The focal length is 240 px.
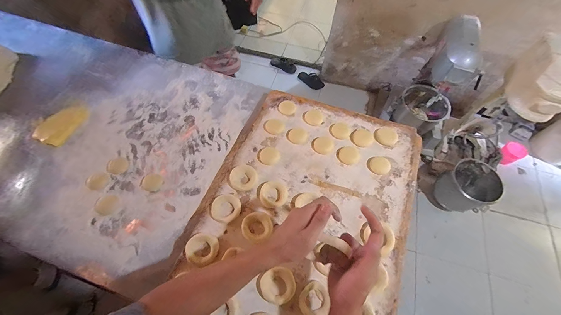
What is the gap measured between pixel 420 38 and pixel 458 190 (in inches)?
38.13

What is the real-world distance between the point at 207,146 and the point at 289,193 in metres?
0.270

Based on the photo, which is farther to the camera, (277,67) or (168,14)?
(277,67)

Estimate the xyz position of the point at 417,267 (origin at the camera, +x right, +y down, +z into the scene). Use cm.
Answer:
(79.7, 64.0, 137.6)

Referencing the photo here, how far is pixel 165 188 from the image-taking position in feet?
1.951

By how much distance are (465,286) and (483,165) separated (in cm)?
67.3

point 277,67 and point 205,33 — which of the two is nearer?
point 205,33

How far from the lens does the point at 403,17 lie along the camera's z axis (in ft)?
4.681

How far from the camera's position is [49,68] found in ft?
2.542

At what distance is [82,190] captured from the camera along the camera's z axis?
579 millimetres

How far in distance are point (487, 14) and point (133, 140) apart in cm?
179.9

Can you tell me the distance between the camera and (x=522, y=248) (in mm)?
1358

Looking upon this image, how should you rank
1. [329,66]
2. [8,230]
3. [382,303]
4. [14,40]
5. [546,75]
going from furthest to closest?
[329,66] → [546,75] → [14,40] → [8,230] → [382,303]

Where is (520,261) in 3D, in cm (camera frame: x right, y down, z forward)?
(134.8, 58.7, 133.1)

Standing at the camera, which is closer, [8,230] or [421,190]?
[8,230]

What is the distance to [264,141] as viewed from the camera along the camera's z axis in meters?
0.621

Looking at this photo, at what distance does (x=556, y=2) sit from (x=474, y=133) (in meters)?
0.702

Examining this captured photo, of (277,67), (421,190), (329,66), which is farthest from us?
(277,67)

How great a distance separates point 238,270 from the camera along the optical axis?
372 mm

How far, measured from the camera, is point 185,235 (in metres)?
0.546

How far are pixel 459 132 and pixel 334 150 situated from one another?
4.490ft

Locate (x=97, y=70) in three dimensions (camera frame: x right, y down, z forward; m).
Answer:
(-0.580, -0.276, 0.753)

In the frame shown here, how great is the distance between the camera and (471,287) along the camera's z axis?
1.286 m
